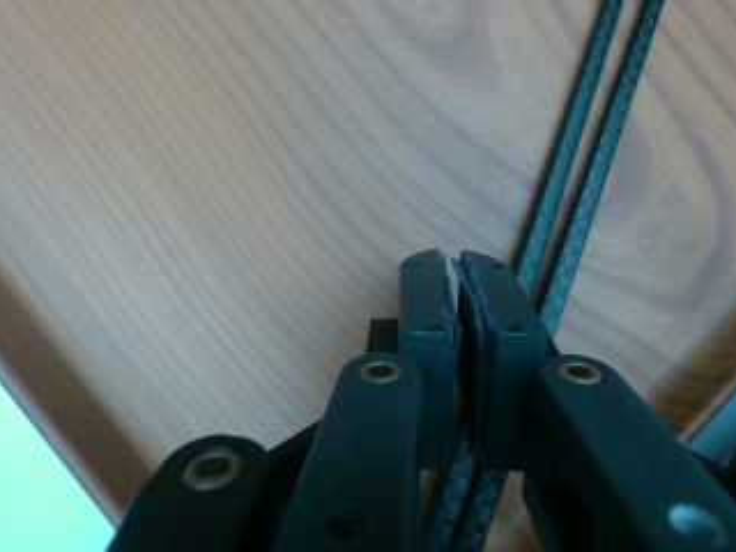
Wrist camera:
- Give me the depth of the point at (718, 445).
1) 0.039 m
2) 0.112 m
3) 0.023 m
4) 0.066 m
- 2)
- Is the point at (104, 468) at less than 0.2 m from the camera?
1) Yes
2) No
- 1)
- Depth reading at the point at (146, 396)?
1) 0.076 m
2) 0.109 m
- 2)
- Is the point at (178, 251) in excess of 0.06 m from the lens?
1) No
2) Yes
- 2)
- What's the distance between the point at (146, 396) and the point at (555, 189)?
1) 0.343 m
2) 0.103 m
3) 0.056 m
4) 0.188 m
- 2)
- How far off is the point at (555, 189) from whoever took this picture?
1) 0.117 m
2) 0.036 m
3) 0.210 m
4) 0.065 m
- 1)
- please estimate depth for the point at (488, 233)
1) 0.116 m
2) 0.067 m
- 1)
- The point at (19, 116) is how far from the camera?
1) 0.528 m
2) 0.247 m
3) 0.054 m
4) 0.115 m
- 4)
